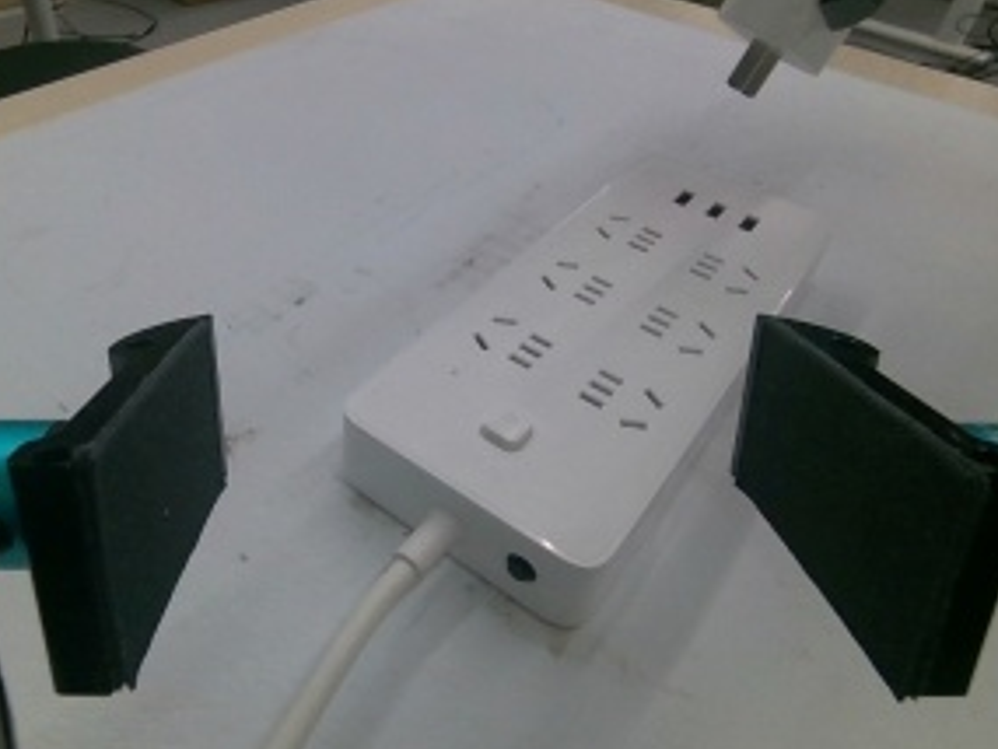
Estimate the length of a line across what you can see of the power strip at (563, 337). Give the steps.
Real size ~ 8.5 cm
Edge pixels: (489, 286), (698, 432)
Apparent size = sqrt((698 - 489)**2 + (432 - 286)**2) = 255 px
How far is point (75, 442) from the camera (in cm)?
7.2
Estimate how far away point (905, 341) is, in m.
0.31
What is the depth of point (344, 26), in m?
0.55
